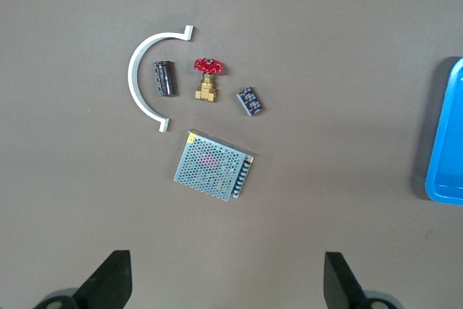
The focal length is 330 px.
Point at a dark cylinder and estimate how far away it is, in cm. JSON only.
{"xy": [163, 68], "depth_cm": 58.6}
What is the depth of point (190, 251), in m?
0.682
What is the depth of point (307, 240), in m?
0.658
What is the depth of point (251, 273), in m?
0.681
